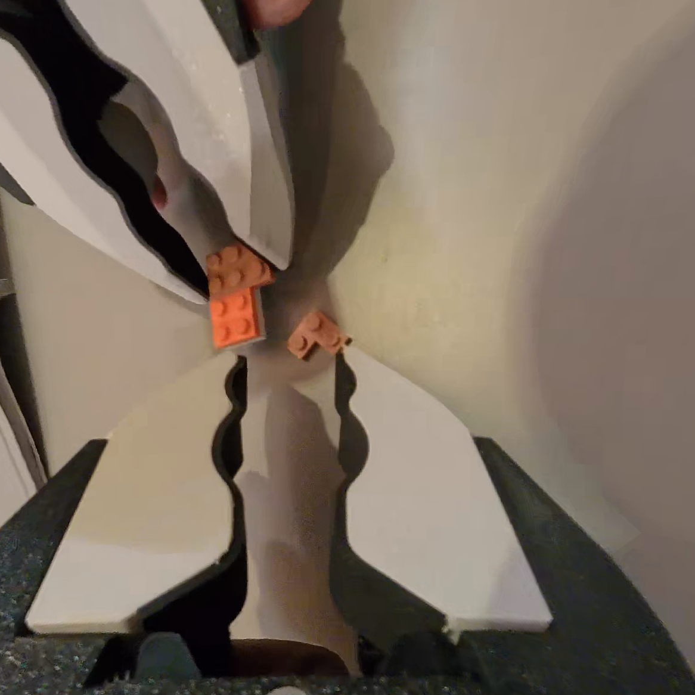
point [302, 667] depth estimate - 142mm
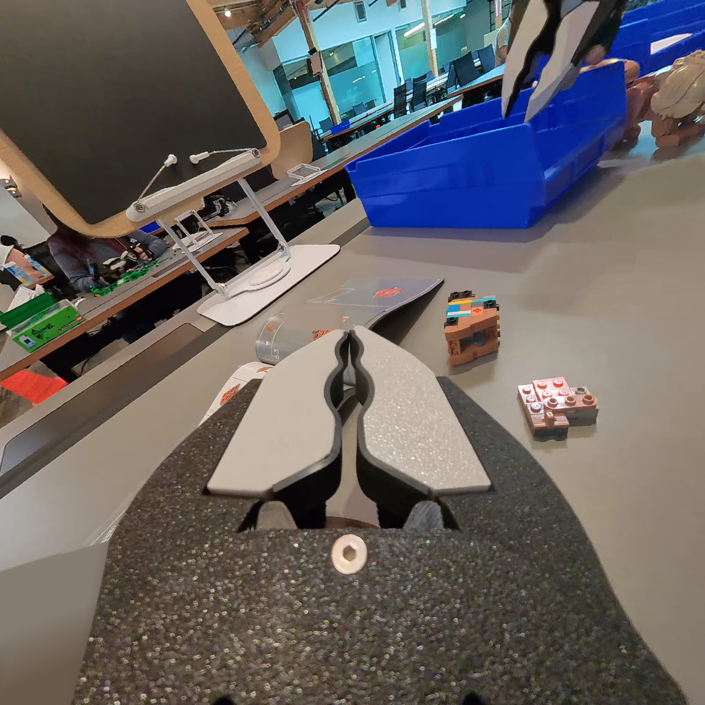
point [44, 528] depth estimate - 237mm
